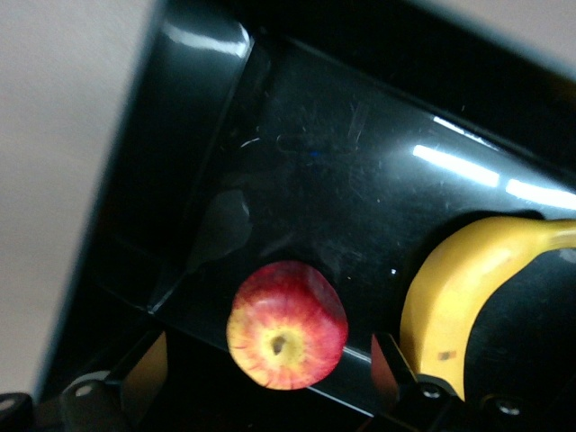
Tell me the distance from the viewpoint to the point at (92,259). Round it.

16 cm.

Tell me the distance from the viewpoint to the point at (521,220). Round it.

21 cm.

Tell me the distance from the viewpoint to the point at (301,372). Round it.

19 cm.

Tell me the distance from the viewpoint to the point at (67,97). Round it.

24 cm.

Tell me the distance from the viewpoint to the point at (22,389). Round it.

29 cm.

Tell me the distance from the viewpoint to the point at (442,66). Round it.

15 cm.

